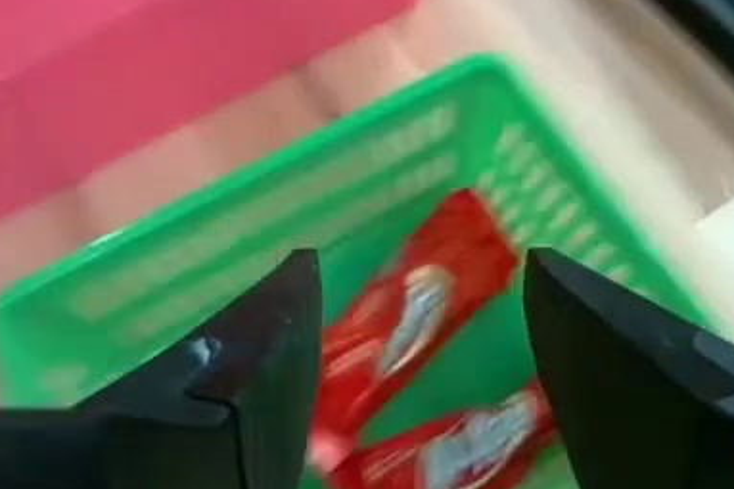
Aligning the TCP with the green basket located at (232, 267) requires a shift to the left.
In the gripper's forward direction, the gap from the tips to the green basket located at (232, 267) measures 7.0 cm.
